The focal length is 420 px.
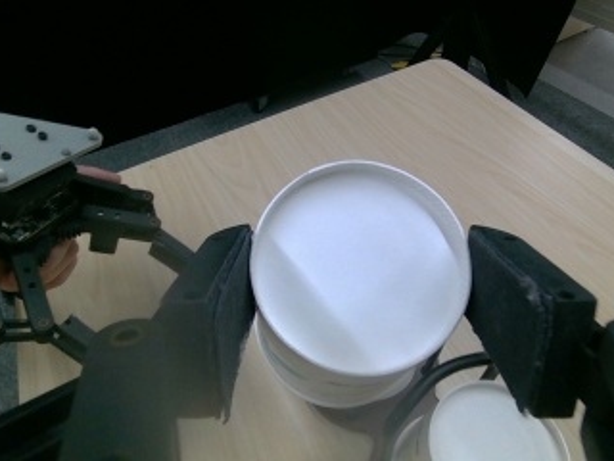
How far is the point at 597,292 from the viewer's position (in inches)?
13.66

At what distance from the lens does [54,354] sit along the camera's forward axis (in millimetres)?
361

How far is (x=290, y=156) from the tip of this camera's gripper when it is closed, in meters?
0.395

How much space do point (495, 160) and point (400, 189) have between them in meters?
0.416

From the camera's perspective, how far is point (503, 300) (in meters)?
0.081

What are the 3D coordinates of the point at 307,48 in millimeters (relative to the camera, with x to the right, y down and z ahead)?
(5, -612, 1404)

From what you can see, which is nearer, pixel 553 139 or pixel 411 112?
pixel 553 139

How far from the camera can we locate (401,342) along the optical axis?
84 mm

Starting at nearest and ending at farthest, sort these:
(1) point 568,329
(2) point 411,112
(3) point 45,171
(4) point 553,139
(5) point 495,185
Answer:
(1) point 568,329
(3) point 45,171
(5) point 495,185
(4) point 553,139
(2) point 411,112

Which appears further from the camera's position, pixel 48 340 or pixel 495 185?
pixel 495 185

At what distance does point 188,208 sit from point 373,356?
1.315 feet

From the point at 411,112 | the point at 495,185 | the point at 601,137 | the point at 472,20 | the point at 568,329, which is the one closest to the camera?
the point at 568,329

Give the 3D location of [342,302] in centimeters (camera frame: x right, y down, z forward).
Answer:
(0.8, 1.5, 8.7)

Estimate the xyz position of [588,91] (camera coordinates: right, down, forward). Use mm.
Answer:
(1152, -570, 1649)

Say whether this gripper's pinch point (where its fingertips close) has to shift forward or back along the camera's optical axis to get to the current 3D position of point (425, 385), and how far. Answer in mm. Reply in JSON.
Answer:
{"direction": "forward", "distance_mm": 73}

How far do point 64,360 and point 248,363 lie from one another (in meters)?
0.158

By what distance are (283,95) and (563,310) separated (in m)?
1.702

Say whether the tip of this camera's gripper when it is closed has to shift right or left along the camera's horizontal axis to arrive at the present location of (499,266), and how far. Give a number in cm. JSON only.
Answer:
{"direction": "right", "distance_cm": 2.5}

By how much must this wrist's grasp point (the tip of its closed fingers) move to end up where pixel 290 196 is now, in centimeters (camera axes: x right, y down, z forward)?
(-1.7, -1.4, -1.8)

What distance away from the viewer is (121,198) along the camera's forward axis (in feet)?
0.947

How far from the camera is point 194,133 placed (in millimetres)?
1556

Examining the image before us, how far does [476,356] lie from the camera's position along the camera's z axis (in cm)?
19.2

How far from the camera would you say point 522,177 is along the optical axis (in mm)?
438

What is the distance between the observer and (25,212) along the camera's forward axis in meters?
0.241

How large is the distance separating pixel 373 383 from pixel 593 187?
1.468 feet

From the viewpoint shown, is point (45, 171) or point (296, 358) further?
point (45, 171)

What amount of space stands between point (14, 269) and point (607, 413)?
0.909ft
